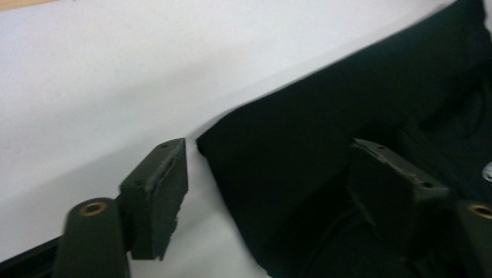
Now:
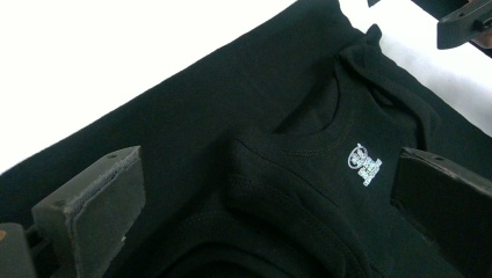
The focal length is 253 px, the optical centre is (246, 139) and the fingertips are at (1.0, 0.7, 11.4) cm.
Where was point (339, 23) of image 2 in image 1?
[478, 39]
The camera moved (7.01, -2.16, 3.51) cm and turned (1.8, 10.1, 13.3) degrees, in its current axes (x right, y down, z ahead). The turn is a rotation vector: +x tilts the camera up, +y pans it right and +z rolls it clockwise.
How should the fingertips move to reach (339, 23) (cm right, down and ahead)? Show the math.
In image 1: (478, 39)
Lens distortion: small
With the camera's turn undone = (478, 39) rotated by (-1.8, -10.1, -13.3) degrees = (382, 20)
Parallax in x = 382 − 339 = 43 px
Pixels from centre = 382 − 246 = 136 px
Depth = (focal length × move right − pixels from centre × move ahead) ÷ parallax = (253 × 7.01 − 136 × 3.51) ÷ 43 = (1773.53 − 477.36) ÷ 43 = 1296.17 ÷ 43 = 30.1 cm
Right of the camera ≈ 11.2 cm
Down from the camera ≈ -13.9 cm
Offset = (right, down, depth) − fingertips = (11.2, -13.9, 30.1) − (1.0, 0.7, 11.4) = (10.2, -14.6, 18.7) cm
If I closed now, would that point be between the fingertips? no
